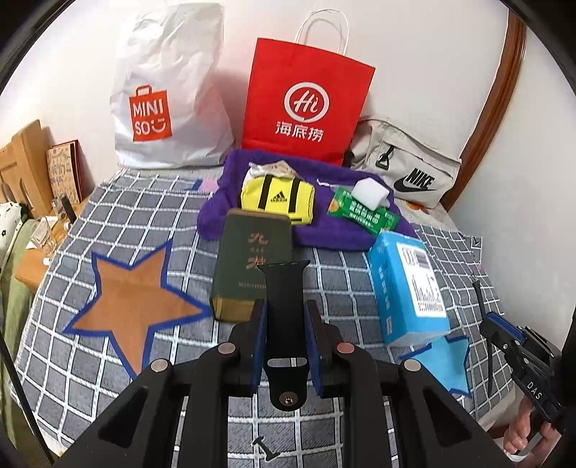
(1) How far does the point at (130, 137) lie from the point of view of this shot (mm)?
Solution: 296 millimetres.
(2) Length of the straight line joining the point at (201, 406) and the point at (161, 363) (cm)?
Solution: 2.7 centimetres.
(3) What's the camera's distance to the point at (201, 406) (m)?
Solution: 0.050 metres.
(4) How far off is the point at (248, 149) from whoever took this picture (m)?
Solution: 0.437 metres.
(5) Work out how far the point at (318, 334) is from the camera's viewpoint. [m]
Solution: 0.090 metres.
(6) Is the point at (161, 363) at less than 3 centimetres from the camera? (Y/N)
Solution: N.
